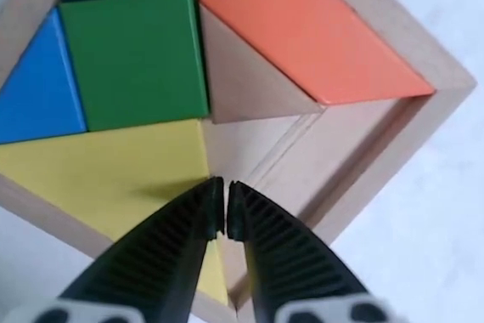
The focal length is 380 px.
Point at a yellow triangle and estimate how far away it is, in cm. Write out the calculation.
Position in the image: (107, 176)
Edges: (84, 134), (97, 231)
Size in pixels = sqrt((97 - 84)^2 + (231 - 134)^2) = 98 px
True size: about 3.3 cm
Distance = focal length * true size / size in pixels = 380 * 3.3 / 98 = 12.8 cm
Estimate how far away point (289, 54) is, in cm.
11.4
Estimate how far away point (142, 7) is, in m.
0.106
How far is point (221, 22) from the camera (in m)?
0.110
